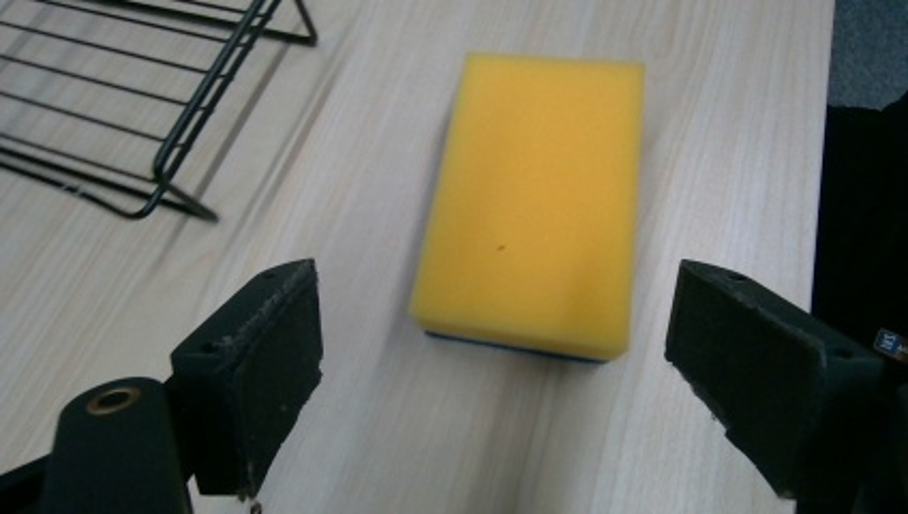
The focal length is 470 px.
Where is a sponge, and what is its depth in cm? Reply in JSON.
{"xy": [534, 193], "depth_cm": 15.9}
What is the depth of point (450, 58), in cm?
22.8
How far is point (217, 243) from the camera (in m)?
0.205
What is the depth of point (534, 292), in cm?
14.7
